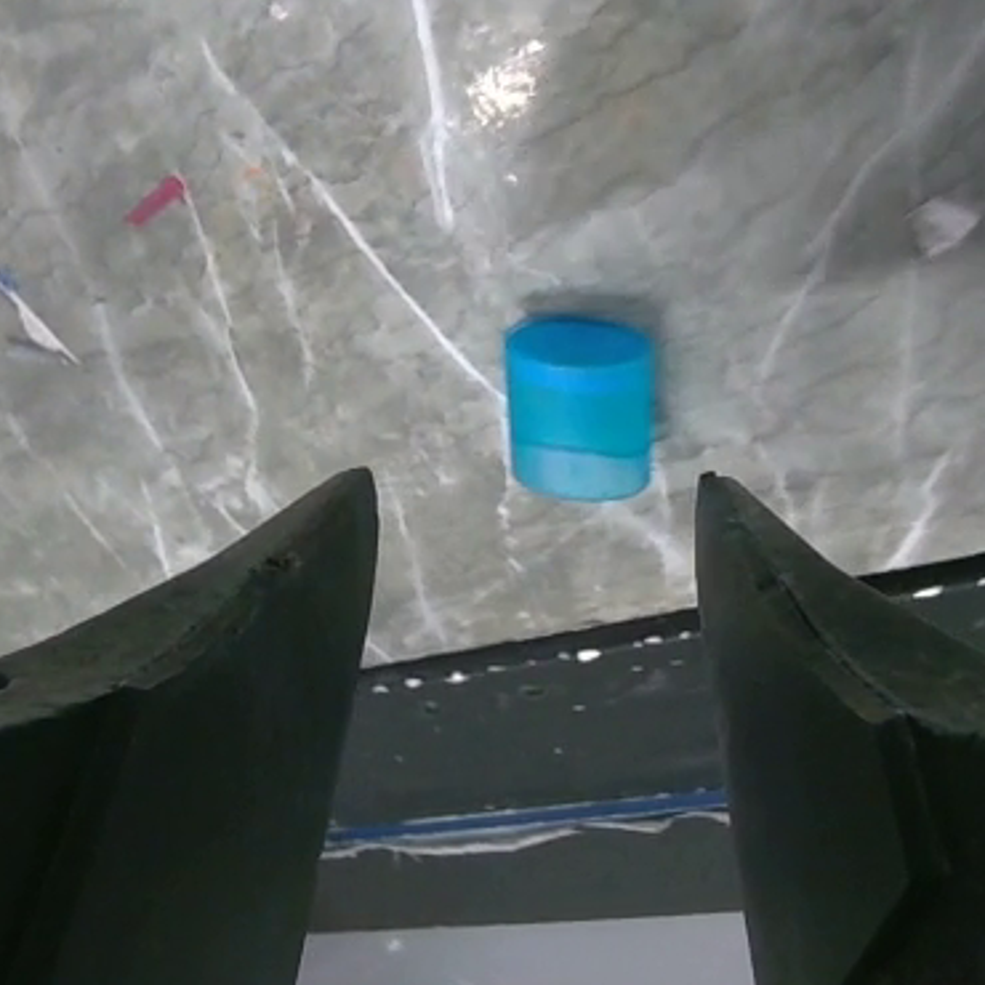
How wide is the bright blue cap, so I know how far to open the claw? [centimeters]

2.7

